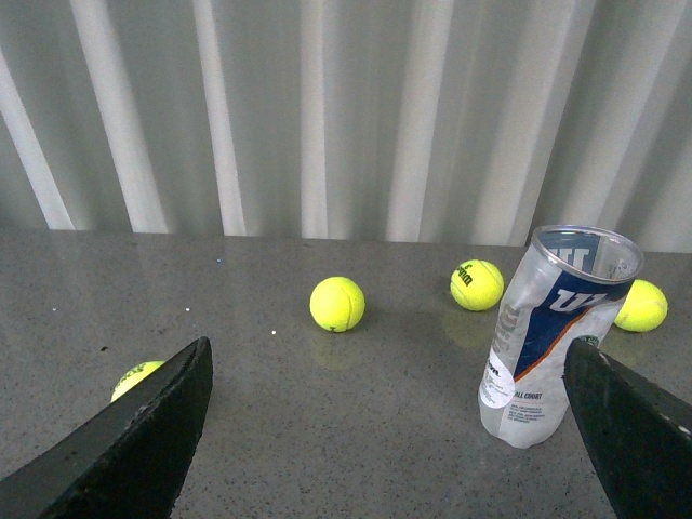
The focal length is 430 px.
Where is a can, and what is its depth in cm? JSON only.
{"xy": [551, 336], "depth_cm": 33.9}
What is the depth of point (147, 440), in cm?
7.3
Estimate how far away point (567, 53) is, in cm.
58.1
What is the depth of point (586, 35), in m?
0.592
